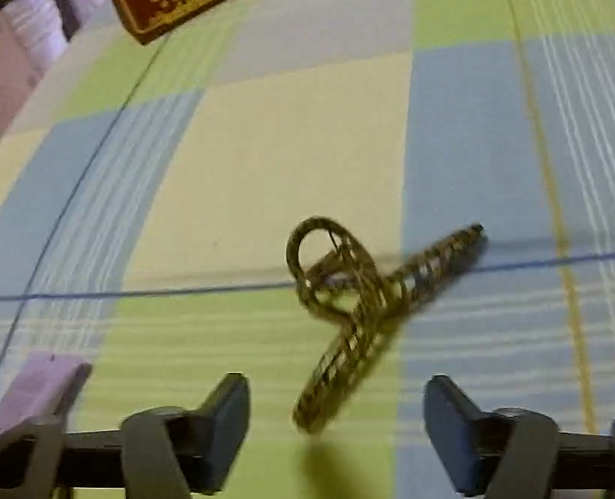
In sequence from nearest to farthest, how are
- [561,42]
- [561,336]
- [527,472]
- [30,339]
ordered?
1. [527,472]
2. [561,336]
3. [30,339]
4. [561,42]

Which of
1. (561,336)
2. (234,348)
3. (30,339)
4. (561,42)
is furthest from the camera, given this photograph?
(561,42)

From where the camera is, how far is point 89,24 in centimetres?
54.3

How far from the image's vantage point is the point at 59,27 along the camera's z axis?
1318mm

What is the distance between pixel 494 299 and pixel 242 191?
0.480 feet

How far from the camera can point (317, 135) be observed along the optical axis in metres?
0.309

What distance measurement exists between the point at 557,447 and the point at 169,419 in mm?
67

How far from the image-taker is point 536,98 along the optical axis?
27.8cm

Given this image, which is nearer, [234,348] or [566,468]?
[566,468]

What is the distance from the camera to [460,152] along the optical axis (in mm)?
268

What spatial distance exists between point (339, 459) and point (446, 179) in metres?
0.141

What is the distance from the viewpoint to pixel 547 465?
74 millimetres

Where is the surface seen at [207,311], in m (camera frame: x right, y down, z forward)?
(-0.046, 0.028, 0.252)

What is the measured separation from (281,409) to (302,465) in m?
0.026

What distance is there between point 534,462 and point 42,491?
72 mm

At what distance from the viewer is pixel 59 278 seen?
0.298 m

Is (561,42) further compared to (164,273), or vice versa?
(561,42)

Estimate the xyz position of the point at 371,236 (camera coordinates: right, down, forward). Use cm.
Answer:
(2.9, -0.6, 25.2)

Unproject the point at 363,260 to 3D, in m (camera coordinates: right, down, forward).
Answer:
(0.022, 0.004, 0.223)

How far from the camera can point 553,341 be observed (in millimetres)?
193

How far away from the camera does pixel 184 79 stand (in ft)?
1.296

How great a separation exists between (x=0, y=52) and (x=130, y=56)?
0.886 m

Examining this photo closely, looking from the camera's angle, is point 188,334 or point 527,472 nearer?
point 527,472
